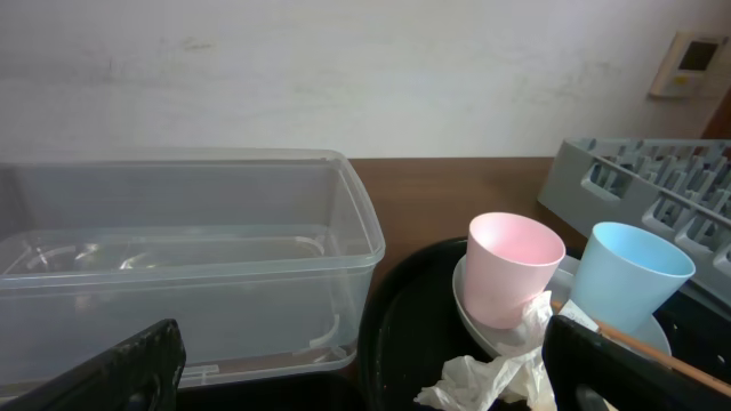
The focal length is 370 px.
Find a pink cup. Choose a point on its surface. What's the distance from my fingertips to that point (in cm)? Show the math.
Where the fingertips would meet: pixel (362, 337), depth ≈ 9.5 cm
Pink cup: pixel (516, 249), depth ≈ 34.0 cm
Ahead = object depth - fingertip depth = 34.0 - 9.5 = 24.5 cm
Right of the fingertips ≈ 13.9 cm
Down from the fingertips ≈ 0.6 cm
Distance = √(ahead² + right² + down²) = √(24.5² + 13.9² + 0.6²) = 28.2 cm
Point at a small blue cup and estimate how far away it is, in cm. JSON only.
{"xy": [635, 268], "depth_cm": 29.4}
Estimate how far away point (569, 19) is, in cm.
64.5
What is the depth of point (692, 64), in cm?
77.0
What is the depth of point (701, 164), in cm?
60.1
